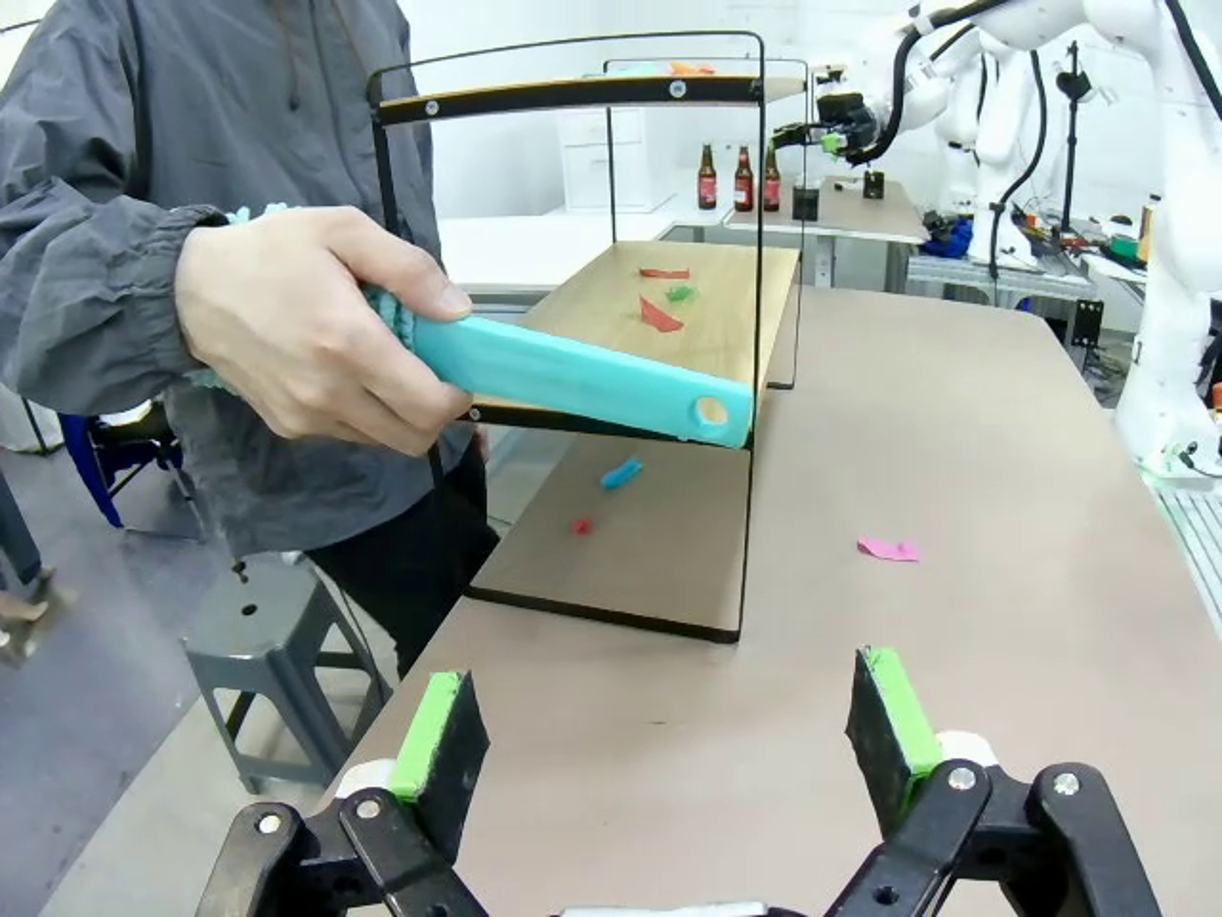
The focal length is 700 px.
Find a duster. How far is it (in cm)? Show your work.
Pixel: (575, 383)
Opposite edges: (545, 408), (563, 338)
Size in the image = sqrt((563 - 545)^2 + (408 - 338)^2) = 72 px
Real size ≈ 2.8 cm
Depth = focal length * real size / size in the image = 700 * 2.8 / 72 = 27.2 cm
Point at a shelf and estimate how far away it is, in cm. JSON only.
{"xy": [726, 335], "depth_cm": 47.5}
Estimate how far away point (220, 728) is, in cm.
115.4
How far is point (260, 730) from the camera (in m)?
1.297
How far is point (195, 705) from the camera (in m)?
1.386
